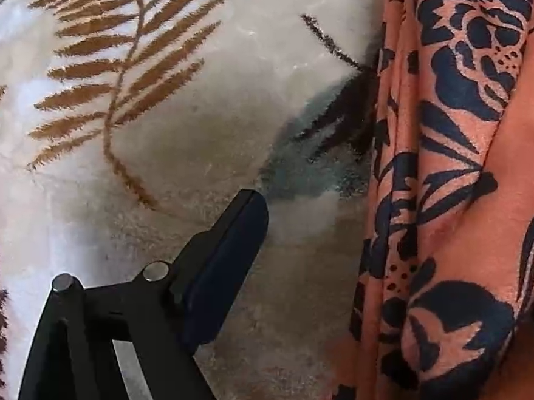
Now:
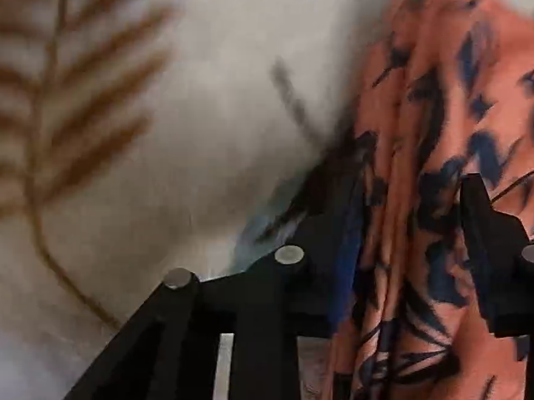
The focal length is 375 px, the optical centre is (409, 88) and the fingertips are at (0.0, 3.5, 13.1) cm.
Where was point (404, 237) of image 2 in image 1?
[409, 69]
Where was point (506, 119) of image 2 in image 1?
out of view
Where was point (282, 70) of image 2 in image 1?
[310, 18]
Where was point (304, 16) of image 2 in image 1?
out of view
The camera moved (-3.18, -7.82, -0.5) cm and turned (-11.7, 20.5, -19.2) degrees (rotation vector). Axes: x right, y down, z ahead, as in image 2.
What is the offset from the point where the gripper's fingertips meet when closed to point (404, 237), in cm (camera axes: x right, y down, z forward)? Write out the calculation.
Match in image 1: (409, 69)
Lens distortion: small
Corrected for the turn = (409, 69) rotated by (11.7, -20.5, 19.2) degrees = (290, -36)
Disparity in y = -36 − 237 = -273 px
Pixels from centre = -36 − 88 = -124 px
Depth = (focal length × move down − pixels from centre × move ahead) ÷ disparity = (375 × (-7.82) − (-124) × (-0.5)) ÷ (-273) = (-2932.5 − 62) ÷ (-273) = -2994.5 ÷ (-273) = 11.0 cm
Right of the camera ≈ -0.1 cm
Down from the camera ≈ 4.6 cm
From the fingertips = (right, down, depth) − fingertips = (-0.1, 4.6, 11.0) − (0.0, 3.5, 13.1) = (-0.1, 1.1, -2.1) cm
Between the fingers? yes
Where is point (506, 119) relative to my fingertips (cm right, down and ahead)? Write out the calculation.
Match in image 1: out of view, so can't triangulate
Depth ≈ 13.6 cm
Right of the camera = (x − centre x) × depth ÷ focal length = (506 − 409) × 13.6 ÷ 375 = 3.5 cm
Down from the camera = (y − centre y) × depth ÷ focal length = (119 − 88) × 13.6 ÷ 375 = 1.1 cm
From the fingertips = (right, down, depth) − fingertips = (3.5, 1.1, 13.6) − (0.0, 3.5, 13.1) = (3.5, -2.4, 0.5) cm
Between the fingers? no
